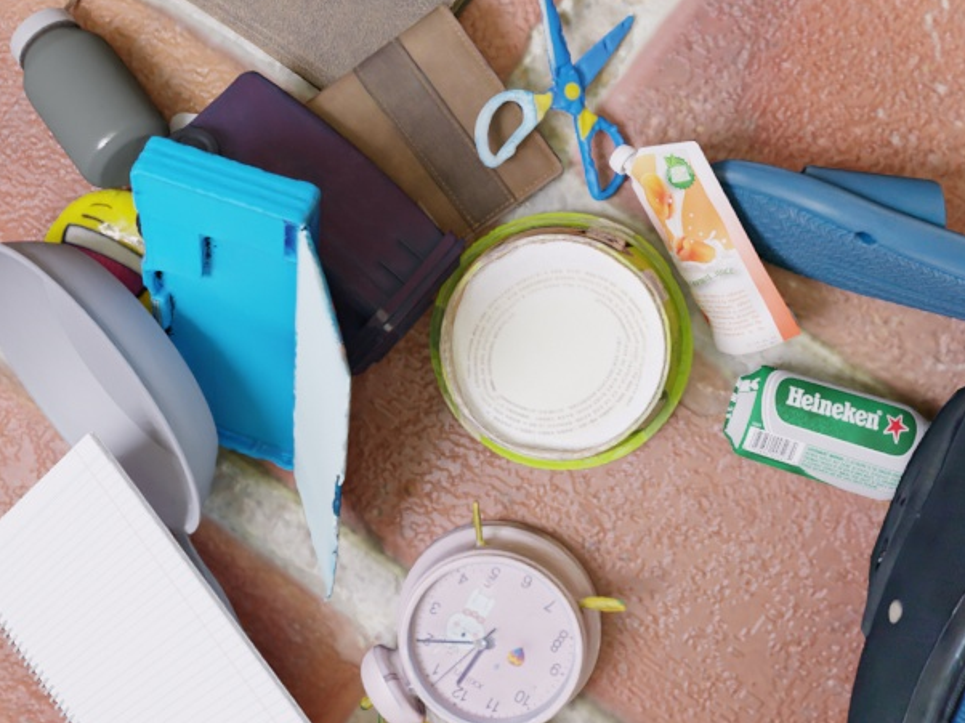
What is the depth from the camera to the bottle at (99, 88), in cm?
87.4
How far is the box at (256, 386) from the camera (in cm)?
77.0
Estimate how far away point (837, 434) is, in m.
0.763
